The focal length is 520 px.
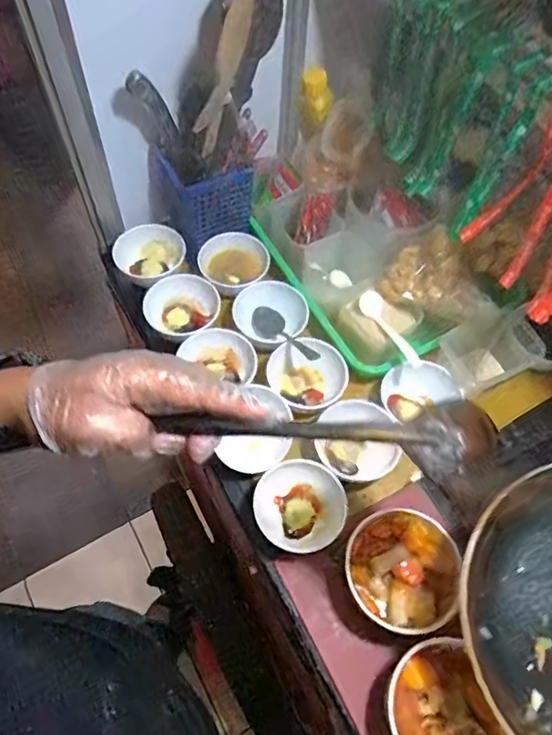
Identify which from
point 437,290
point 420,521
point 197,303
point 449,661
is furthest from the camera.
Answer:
point 197,303

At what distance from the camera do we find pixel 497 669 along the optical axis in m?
0.392

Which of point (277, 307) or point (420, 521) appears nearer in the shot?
point (420, 521)

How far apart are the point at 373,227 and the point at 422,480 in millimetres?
344

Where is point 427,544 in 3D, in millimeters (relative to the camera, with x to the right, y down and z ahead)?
(143, 168, 497)

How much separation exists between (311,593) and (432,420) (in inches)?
11.39

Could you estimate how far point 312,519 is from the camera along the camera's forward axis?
0.552 m

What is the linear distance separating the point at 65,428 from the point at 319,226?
510 millimetres

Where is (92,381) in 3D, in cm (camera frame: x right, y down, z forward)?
(-11.3, 0.9, 32.1)

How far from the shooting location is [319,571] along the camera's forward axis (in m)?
0.540

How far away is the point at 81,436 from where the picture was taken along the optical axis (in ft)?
1.050

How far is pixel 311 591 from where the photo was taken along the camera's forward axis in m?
0.538

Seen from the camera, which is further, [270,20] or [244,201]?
[244,201]

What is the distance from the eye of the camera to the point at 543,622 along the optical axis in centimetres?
40.9

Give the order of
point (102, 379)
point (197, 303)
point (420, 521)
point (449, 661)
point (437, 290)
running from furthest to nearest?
point (197, 303) > point (437, 290) > point (420, 521) > point (449, 661) > point (102, 379)

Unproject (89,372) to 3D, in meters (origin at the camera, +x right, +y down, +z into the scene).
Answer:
(-0.117, 0.003, 0.328)

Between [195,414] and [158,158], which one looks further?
[158,158]

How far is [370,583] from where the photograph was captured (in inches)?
19.15

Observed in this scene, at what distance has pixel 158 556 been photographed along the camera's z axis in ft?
4.080

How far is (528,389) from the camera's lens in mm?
660

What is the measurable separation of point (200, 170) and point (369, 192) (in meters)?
0.226

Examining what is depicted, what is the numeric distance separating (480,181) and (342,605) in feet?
1.422

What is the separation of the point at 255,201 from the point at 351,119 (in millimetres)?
160
